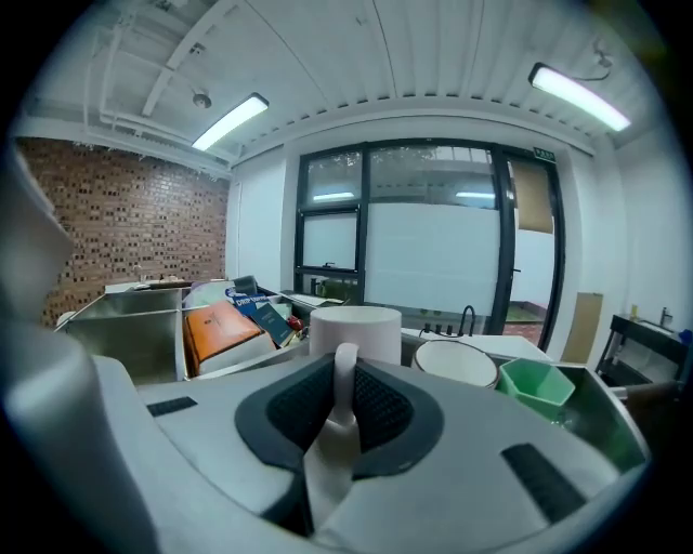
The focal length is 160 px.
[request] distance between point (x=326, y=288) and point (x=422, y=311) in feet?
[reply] A straight line from point (x=326, y=288) to point (x=422, y=311) would be 3.9 feet long.
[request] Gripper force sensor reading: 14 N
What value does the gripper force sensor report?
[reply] 14 N
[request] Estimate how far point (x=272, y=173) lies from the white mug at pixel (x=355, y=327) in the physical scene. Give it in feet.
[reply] The white mug at pixel (x=355, y=327) and point (x=272, y=173) are 8.6 feet apart.
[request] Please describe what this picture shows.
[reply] A gripper with dark finger pads holds the handle of a white mug above metal bins of assorted items, in a room with a brick wall and large dark-framed windows.
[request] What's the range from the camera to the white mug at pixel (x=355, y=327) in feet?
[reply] The distance between the camera and the white mug at pixel (x=355, y=327) comes out to 0.4 feet.
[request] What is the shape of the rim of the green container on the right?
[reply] Hexagonal
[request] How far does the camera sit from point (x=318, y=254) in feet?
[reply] The range from the camera to point (x=318, y=254) is 7.3 feet.
